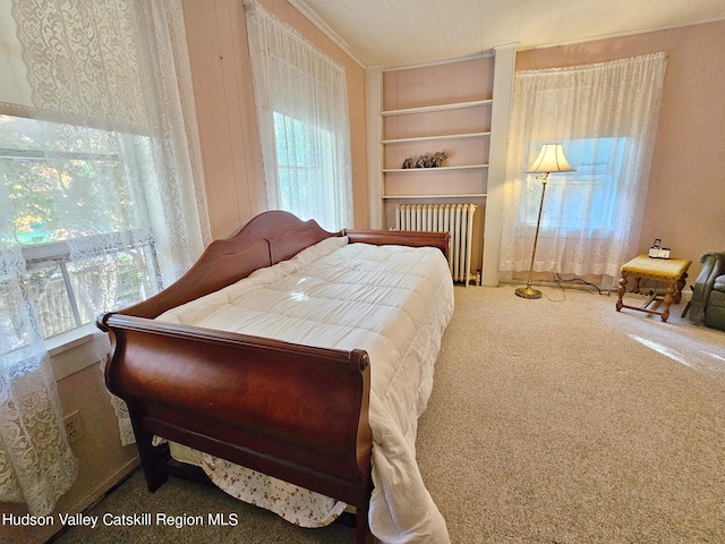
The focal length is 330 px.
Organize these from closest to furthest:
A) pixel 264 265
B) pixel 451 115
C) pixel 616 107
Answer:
pixel 264 265 → pixel 616 107 → pixel 451 115

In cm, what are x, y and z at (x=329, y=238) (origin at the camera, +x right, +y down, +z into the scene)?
(-29, -29, 281)

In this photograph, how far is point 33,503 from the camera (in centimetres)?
101

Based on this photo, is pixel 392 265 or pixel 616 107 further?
pixel 616 107

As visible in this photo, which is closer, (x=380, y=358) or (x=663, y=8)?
(x=380, y=358)

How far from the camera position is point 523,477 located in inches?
52.6

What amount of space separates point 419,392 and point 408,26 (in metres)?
2.97

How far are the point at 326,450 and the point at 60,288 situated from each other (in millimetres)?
1097

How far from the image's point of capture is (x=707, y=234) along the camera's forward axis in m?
3.05

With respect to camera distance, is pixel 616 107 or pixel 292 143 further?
pixel 616 107

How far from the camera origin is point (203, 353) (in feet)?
3.22

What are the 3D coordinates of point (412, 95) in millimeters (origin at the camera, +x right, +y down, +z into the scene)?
(588, -2054, 3799)

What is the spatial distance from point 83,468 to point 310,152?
2235mm

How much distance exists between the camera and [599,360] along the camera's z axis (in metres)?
2.16

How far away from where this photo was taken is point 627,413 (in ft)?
5.51

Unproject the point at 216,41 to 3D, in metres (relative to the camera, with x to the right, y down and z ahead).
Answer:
(-0.80, -1.26, 1.79)

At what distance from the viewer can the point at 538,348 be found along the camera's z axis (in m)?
2.34

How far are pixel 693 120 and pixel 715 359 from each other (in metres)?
2.21

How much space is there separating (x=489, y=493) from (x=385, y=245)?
2.08 metres

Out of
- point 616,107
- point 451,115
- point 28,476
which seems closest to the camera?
point 28,476

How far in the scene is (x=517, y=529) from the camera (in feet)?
3.72

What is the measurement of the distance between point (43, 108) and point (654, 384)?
10.1 feet

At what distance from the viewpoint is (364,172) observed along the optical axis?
12.6ft
